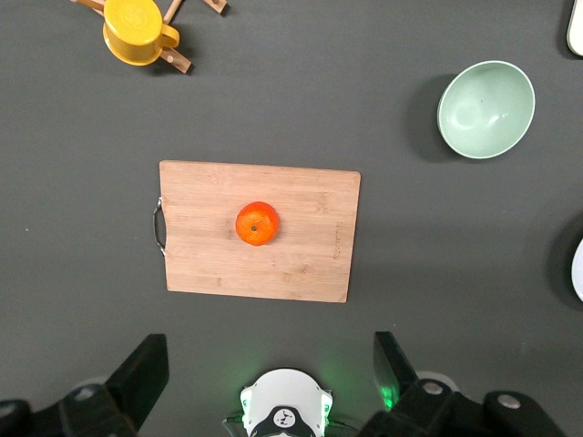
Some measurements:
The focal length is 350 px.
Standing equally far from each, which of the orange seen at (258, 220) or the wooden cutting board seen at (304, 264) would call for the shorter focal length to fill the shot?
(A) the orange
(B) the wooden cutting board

(B)

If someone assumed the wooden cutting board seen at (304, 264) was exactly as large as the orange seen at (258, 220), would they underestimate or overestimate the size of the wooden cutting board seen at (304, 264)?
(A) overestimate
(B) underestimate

(B)

